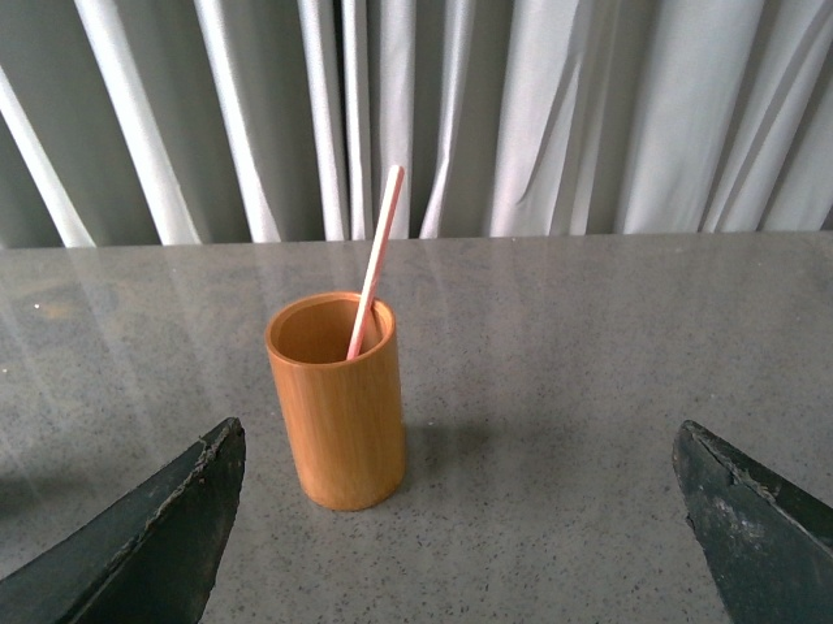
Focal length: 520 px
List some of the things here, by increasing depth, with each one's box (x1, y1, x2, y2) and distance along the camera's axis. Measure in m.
- orange cup: [266, 292, 406, 511]; 0.309 m
- pink stick: [346, 165, 405, 360]; 0.325 m
- white curtain: [0, 0, 833, 247]; 0.625 m

